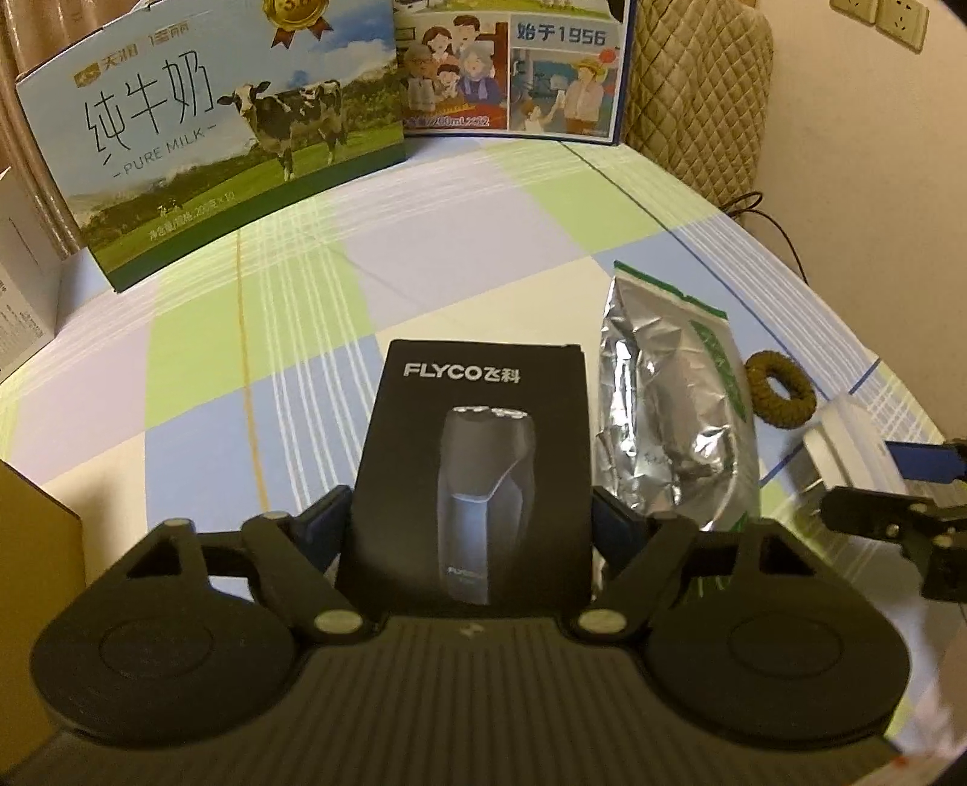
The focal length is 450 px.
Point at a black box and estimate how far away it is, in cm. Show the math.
Pixel: (471, 500)
Edge pixels: (357, 478), (590, 482)
Apparent size = sqrt((590 - 357)**2 + (482 - 478)**2) = 233 px
True size ~ 7.6 cm
Distance from the camera = focal length * true size / apparent size = 450 * 7.6 / 233 = 14.7 cm
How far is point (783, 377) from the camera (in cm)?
20.9
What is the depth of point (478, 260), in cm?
27.4
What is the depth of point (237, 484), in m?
0.19
